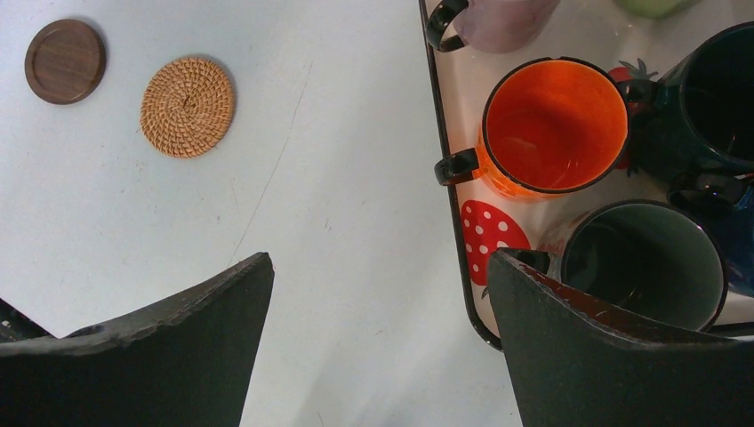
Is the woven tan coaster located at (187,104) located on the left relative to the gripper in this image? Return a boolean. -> True
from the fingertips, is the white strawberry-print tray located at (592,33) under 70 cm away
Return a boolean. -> True
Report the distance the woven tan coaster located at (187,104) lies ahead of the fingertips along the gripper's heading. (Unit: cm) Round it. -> ~23 cm
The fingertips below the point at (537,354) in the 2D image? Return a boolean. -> False
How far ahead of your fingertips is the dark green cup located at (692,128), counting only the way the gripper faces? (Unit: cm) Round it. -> ~10 cm
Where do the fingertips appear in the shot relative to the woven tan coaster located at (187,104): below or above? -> Below
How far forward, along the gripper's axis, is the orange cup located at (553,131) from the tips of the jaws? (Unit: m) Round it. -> ~0.17 m
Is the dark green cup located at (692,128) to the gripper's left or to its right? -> Right
